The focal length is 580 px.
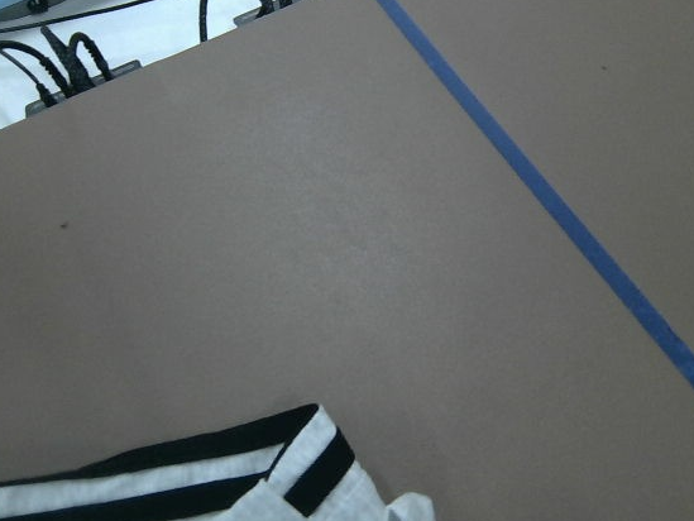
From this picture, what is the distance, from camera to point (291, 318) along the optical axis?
0.263 metres

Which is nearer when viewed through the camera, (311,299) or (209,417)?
(209,417)

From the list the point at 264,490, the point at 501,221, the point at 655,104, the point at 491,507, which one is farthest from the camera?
the point at 655,104

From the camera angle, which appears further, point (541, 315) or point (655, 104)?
point (655, 104)

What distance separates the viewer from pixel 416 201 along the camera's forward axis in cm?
28.8

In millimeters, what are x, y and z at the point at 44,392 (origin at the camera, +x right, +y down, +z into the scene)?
(-131, 57, 253)

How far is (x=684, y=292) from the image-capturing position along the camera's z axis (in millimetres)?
258

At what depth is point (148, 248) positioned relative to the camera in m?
0.285

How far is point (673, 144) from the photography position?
29.4 centimetres

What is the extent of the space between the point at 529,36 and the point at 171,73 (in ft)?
0.673

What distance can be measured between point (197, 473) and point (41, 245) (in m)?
0.143

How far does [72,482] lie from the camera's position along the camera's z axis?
23.0 cm

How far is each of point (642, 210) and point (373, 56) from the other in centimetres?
16.5

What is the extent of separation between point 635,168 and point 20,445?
0.308 meters

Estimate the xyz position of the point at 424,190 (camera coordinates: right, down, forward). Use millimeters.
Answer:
(38, -35, 290)

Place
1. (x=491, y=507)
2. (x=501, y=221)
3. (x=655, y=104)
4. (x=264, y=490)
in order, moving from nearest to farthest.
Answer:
1. (x=264, y=490)
2. (x=491, y=507)
3. (x=501, y=221)
4. (x=655, y=104)

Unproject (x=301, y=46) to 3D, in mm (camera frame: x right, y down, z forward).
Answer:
(-26, -124, 340)

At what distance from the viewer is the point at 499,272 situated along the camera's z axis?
26.8 centimetres

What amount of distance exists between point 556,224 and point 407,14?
0.159m

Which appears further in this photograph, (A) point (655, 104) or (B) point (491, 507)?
(A) point (655, 104)

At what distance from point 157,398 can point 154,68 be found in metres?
0.195

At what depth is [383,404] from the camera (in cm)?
24.3

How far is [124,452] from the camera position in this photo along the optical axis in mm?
239
